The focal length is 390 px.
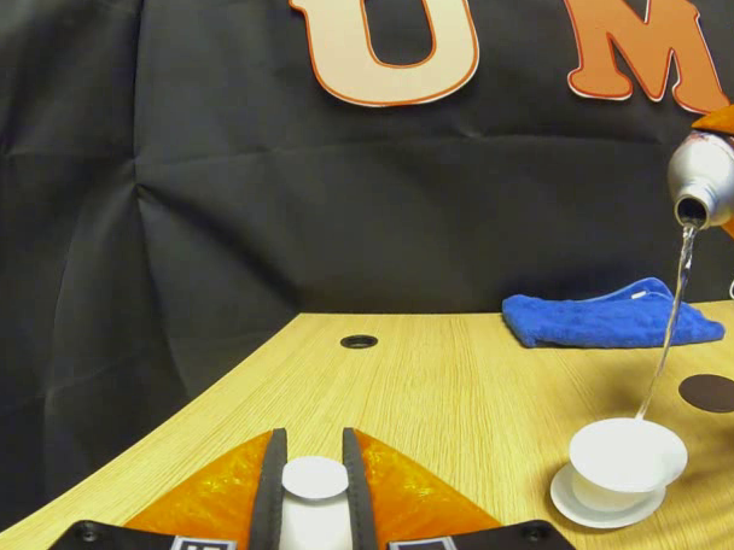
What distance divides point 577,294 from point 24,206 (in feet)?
2.825

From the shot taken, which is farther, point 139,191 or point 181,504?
point 139,191

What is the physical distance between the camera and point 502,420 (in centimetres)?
33.0

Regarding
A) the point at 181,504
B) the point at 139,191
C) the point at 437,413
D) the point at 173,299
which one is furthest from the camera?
the point at 173,299

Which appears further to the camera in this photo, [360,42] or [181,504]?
[360,42]

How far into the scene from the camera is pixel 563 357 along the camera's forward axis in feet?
1.505

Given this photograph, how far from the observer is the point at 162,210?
594 mm

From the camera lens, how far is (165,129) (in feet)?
1.820

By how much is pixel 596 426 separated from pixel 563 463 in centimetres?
5.8

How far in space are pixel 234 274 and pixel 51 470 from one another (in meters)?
0.495

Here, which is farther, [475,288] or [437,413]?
[475,288]

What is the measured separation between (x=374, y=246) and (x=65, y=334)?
0.508m

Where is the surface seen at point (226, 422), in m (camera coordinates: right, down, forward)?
(-0.128, 0.160, 0.323)

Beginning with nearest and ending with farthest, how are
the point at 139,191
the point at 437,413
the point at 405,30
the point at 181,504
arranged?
the point at 181,504 < the point at 437,413 < the point at 405,30 < the point at 139,191

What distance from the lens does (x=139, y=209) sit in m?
0.574

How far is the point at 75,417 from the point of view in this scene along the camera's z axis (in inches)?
15.93

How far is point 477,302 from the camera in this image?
657 mm

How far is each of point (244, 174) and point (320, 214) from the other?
151 mm

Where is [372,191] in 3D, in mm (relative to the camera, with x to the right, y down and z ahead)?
(11, -152, 605)

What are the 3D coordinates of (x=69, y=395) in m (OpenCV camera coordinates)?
(-0.414, 0.198, 0.402)

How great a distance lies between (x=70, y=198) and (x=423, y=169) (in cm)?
53.6

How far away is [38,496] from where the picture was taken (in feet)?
0.973

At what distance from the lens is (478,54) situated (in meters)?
0.497
